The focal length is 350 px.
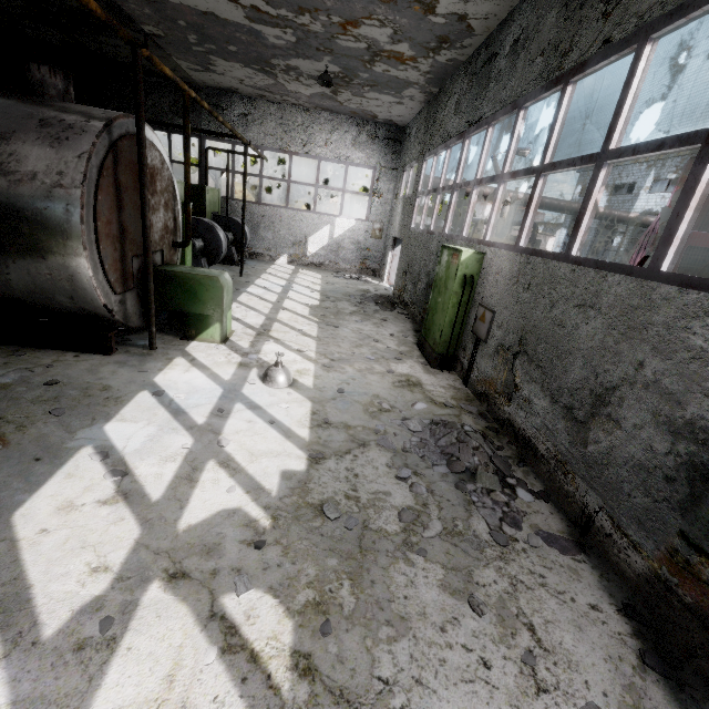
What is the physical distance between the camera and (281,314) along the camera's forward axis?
9.68 metres

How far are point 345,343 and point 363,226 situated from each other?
37.5 ft

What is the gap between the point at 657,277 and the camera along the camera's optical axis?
3332 millimetres

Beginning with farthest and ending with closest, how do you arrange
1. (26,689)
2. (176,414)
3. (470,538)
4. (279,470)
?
(176,414), (279,470), (470,538), (26,689)

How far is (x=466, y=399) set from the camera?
253 inches

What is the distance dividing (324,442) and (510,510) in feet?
7.51

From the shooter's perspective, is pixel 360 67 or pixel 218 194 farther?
pixel 218 194

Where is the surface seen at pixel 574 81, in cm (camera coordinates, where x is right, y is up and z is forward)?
(307, 382, 496)

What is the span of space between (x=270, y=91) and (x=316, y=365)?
1343cm

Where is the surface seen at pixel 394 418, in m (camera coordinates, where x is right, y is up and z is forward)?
(0.62, -0.97, 5.41)

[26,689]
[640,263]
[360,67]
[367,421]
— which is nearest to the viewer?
[26,689]

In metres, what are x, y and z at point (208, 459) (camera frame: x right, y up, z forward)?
(-1.63, -1.17, 3.96)

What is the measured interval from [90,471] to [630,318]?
5.60m

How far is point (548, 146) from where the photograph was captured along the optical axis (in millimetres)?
5250

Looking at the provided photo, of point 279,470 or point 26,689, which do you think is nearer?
point 26,689

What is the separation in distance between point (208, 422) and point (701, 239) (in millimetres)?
11086

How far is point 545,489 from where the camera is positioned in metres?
4.38

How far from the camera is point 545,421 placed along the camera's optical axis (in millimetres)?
4578

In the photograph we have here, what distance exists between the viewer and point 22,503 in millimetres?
3096

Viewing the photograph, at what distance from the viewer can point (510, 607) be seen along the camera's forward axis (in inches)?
114

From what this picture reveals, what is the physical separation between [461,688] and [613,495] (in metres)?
2.32

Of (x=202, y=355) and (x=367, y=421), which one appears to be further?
(x=202, y=355)

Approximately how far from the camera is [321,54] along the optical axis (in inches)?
402
